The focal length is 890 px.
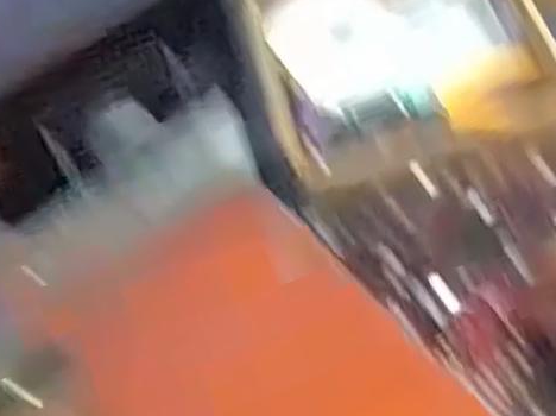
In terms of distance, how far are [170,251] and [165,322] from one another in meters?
0.028

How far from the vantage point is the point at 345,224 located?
496 millimetres

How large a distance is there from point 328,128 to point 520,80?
120 mm

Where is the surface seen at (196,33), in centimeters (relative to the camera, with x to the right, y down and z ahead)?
(-3.4, -7.4, 38.3)

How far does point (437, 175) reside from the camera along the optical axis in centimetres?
51.2

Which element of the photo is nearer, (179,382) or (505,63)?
(179,382)

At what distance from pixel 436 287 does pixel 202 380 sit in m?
0.150

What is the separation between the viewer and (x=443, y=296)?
45.3cm

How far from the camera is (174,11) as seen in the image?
36.7cm

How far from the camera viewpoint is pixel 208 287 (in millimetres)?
365

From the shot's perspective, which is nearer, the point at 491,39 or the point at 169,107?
the point at 169,107

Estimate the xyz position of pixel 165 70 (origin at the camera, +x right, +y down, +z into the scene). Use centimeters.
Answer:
(-4.7, -5.8, 38.3)

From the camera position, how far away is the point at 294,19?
1.791 feet

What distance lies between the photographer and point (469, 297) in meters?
0.462

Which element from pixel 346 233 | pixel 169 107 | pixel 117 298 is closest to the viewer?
pixel 117 298

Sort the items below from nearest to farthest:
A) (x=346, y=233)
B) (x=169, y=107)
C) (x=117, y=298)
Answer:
(x=117, y=298) < (x=169, y=107) < (x=346, y=233)

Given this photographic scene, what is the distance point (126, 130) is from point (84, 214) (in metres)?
0.042

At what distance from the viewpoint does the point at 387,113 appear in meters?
0.521

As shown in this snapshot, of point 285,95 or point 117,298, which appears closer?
point 117,298

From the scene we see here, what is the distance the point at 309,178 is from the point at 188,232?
0.489ft

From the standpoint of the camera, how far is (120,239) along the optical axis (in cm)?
35.5

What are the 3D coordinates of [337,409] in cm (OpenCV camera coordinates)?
(2.5, 8.0, 36.4)
